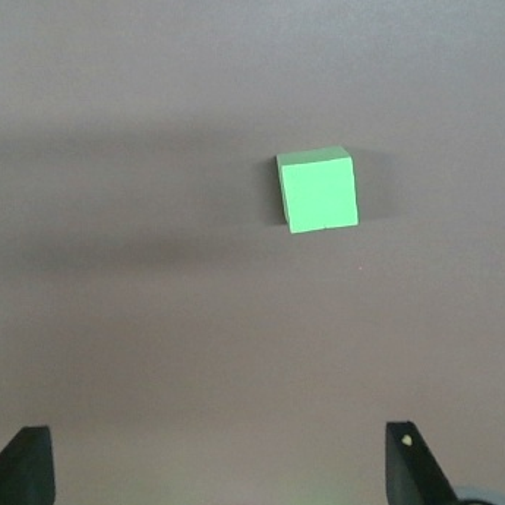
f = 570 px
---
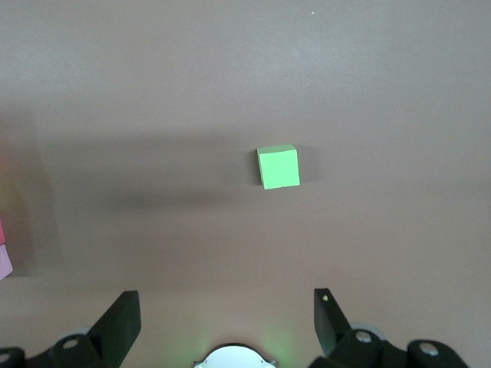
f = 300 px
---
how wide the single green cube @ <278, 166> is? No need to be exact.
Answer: 61 millimetres
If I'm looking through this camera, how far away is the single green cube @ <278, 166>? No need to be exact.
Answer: Roughly 478 millimetres from the viewpoint.
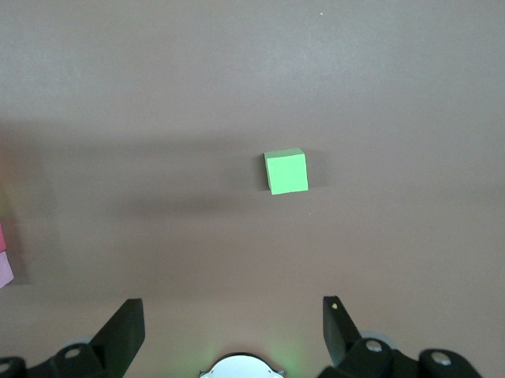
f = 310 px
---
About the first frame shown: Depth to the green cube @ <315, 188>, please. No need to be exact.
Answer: It's 478 millimetres away.
